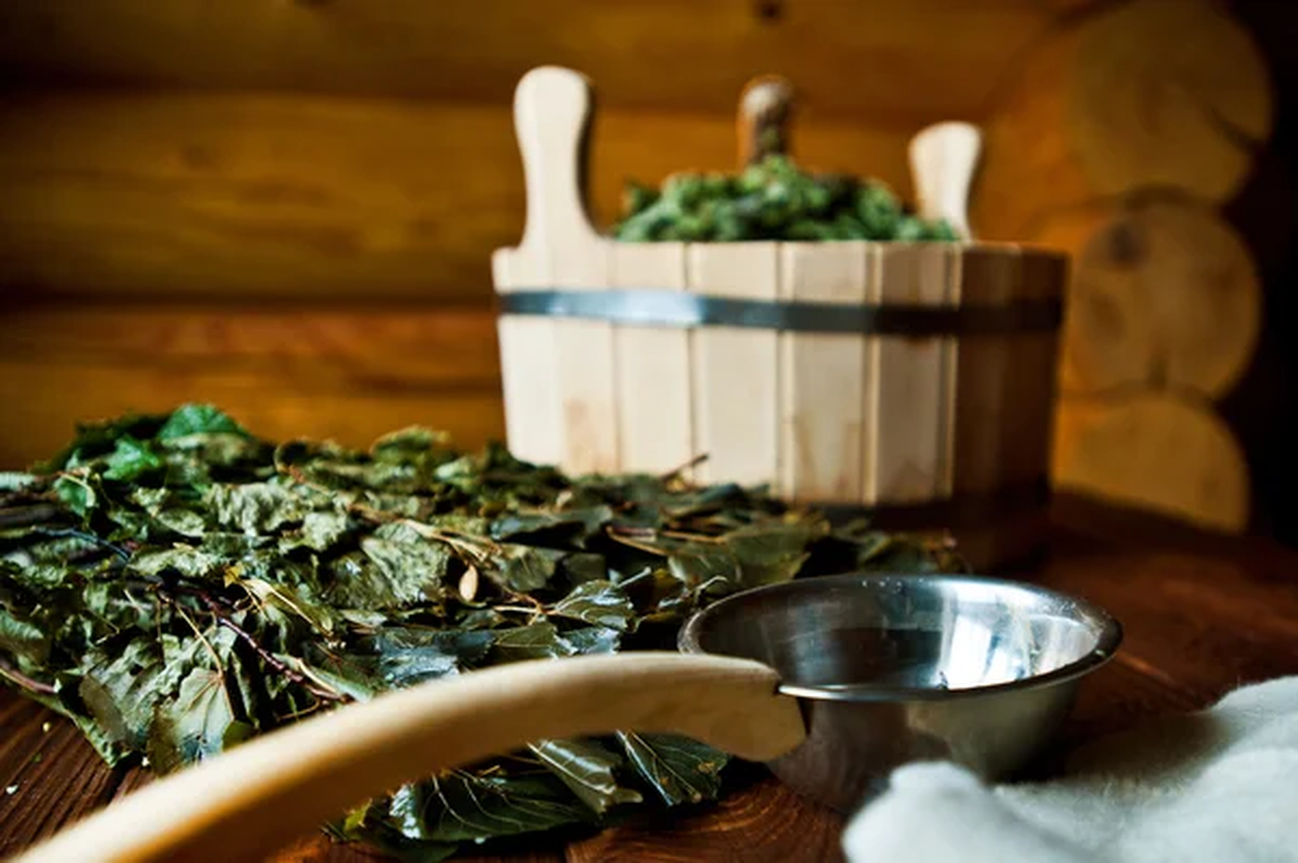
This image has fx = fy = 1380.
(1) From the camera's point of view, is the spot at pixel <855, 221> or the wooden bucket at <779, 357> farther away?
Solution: The spot at pixel <855, 221> is farther.
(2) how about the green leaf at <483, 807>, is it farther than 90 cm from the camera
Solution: no
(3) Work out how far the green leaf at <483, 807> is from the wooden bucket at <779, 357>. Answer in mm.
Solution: Somewhere around 315 mm.
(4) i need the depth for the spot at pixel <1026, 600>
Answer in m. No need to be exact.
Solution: Looks like 0.50 m.
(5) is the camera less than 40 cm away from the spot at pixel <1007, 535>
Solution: no
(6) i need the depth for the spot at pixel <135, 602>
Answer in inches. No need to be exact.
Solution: About 21 in.
